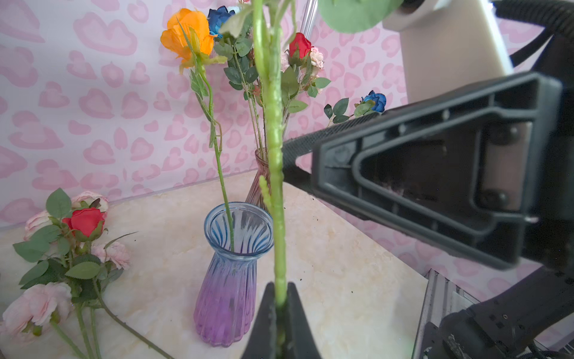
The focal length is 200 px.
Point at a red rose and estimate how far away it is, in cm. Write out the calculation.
Location: (84, 221)
Edges: (76, 210), (95, 228)
Size in pixels = sqrt((95 - 76)^2 + (228 - 210)^2) = 26 px
Actual size ≈ 4.6 cm
Depth = focal length * actual size / size in pixels = 200 * 4.6 / 26 = 35.4 cm
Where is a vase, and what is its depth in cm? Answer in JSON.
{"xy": [224, 313], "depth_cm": 31.2}
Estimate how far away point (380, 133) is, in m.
0.069
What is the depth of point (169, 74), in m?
0.529
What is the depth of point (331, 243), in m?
0.630
